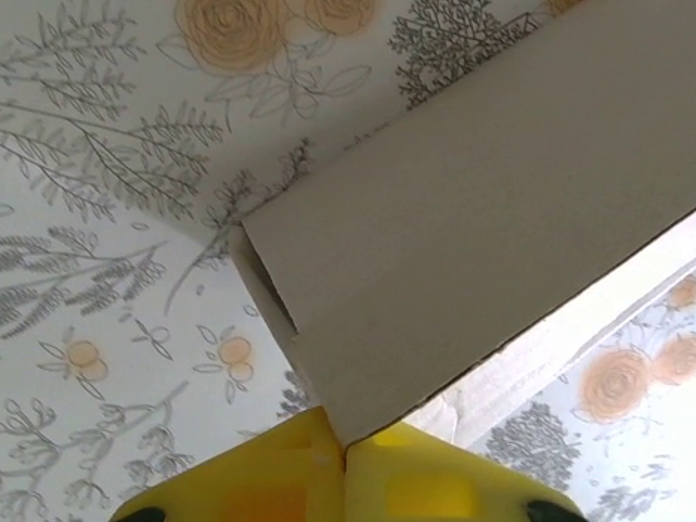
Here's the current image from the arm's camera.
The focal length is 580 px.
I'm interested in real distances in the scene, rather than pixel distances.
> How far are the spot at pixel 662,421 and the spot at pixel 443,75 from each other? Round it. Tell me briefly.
22 centimeters
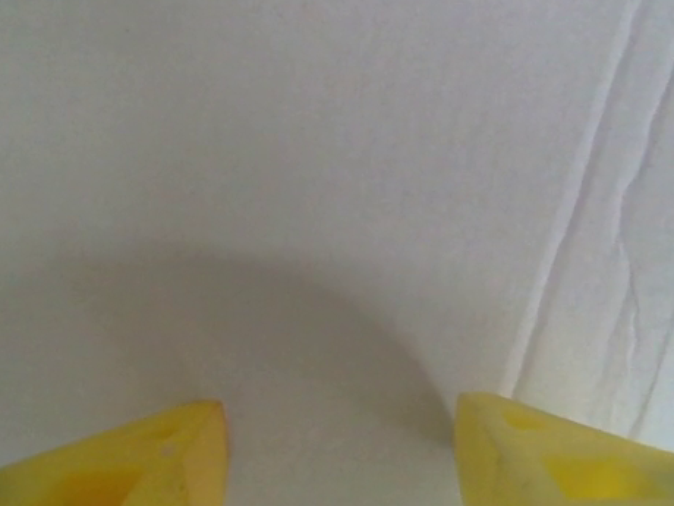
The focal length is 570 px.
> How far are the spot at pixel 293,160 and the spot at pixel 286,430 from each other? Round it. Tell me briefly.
5 centimeters
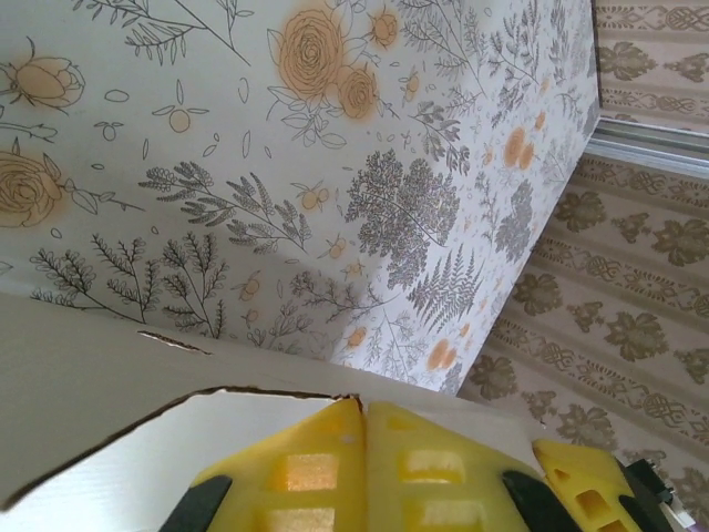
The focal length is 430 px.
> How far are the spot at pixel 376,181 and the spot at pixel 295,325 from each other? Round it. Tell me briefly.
11 centimeters
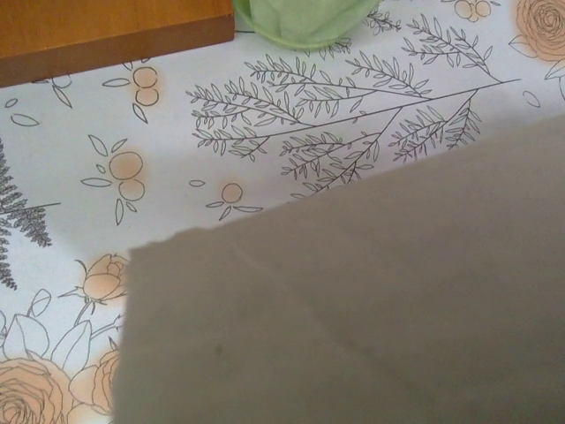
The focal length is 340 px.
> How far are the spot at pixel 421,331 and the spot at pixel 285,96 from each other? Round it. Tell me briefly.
11 centimeters
